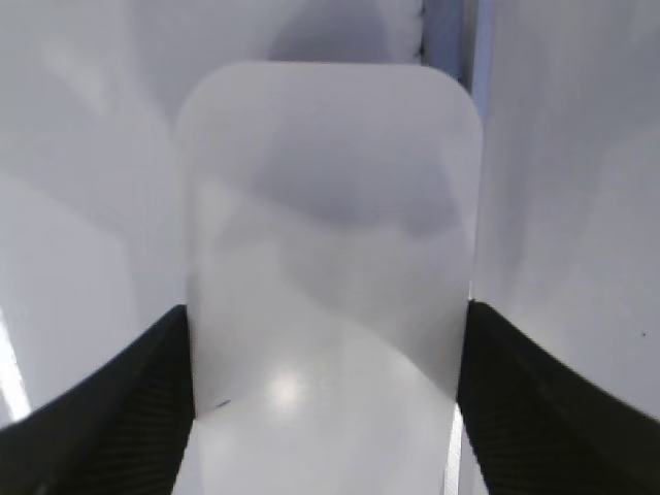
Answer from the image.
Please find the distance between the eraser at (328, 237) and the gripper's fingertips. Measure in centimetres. 3 centimetres
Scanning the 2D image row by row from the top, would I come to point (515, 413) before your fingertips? no
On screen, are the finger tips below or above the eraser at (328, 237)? below
